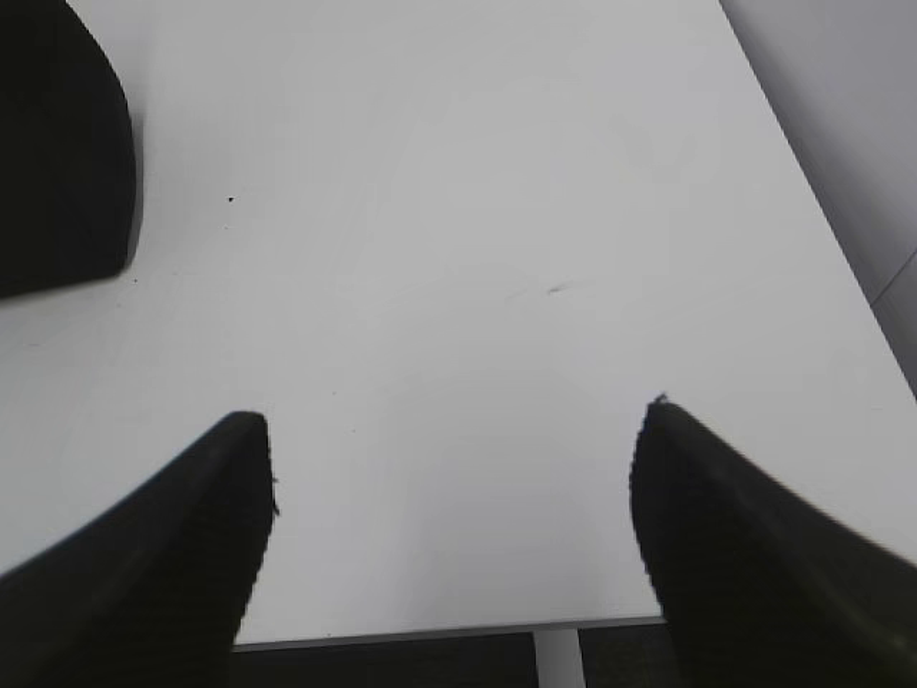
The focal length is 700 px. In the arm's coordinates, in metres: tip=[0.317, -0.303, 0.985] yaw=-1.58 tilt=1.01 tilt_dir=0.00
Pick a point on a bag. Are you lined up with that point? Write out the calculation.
Bag: pixel (65, 159)
Going straight down, the gripper lands at: (457, 658)
Gap right in the image: about -0.195 m
Gap up in the image: about 0.224 m
Image right, in the arm's axes = (cos(yaw), sin(yaw)) = (cos(-1.58), sin(-1.58)) = (-0.009, -1.000)
Image up, in the arm's axes = (-sin(yaw), cos(yaw)) = (1.000, -0.009)
Move = gap right * image right + gap up * image up = -0.195 * (-0.009, -1.000) + 0.224 * (1.000, -0.009) = (0.226, 0.193) m
New position = tip + move = (0.317, -0.303) + (0.226, 0.193) = (0.543, -0.110) m
Distance to move = sqrt(0.226^2 + 0.193^2) = 0.297 m
Lined up (within 0.02 m)? 0.297 >= 0.02, so no
